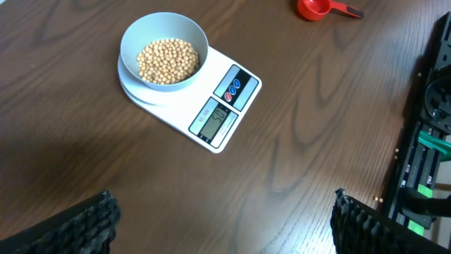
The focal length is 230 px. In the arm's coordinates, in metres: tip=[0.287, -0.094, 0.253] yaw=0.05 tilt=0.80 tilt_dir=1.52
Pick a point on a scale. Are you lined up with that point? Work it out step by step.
Scale: pixel (202, 109)
Where the gripper would land if lowered straight down: (209, 207)
Offset right in the image ≈ -0.016 m
Offset up in the image ≈ 0.145 m
Image right, in the arm's axes = (cos(yaw), sin(yaw)) = (cos(0.05), sin(0.05)) = (0.999, 0.050)
Image up, in the arm's axes = (-sin(yaw), cos(yaw)) = (-0.050, 0.999)
Move = offset right × image right + offset up × image up = -0.016 × (0.999, 0.050) + 0.145 × (-0.050, 0.999) = (-0.023, 0.144) m
New position = tip + move = (0.287, -0.094) + (-0.023, 0.144) = (0.264, 0.050) m
Length of the move = √((-0.023)² + 0.144²) = 0.146 m
Lined up (within 0.02 m)? 0.146 ≥ 0.02, so no
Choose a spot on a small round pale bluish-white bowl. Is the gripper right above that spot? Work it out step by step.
Small round pale bluish-white bowl: pixel (160, 25)
Where the gripper would land if lowered straight down: (209, 207)
Offset right in the image ≈ -0.084 m
Offset up in the image ≈ 0.260 m
Image right, in the arm's axes = (cos(yaw), sin(yaw)) = (cos(0.05), sin(0.05)) = (0.999, 0.050)
Image up, in the arm's axes = (-sin(yaw), cos(yaw)) = (-0.050, 0.999)
Move = offset right × image right + offset up × image up = -0.084 × (0.999, 0.050) + 0.260 × (-0.050, 0.999) = (-0.097, 0.256) m
New position = tip + move = (0.287, -0.094) + (-0.097, 0.256) = (0.190, 0.162) m
Length of the move = √((-0.097)² + 0.256²) = 0.274 m
Lined up (within 0.02 m)? 0.274 ≥ 0.02, so no
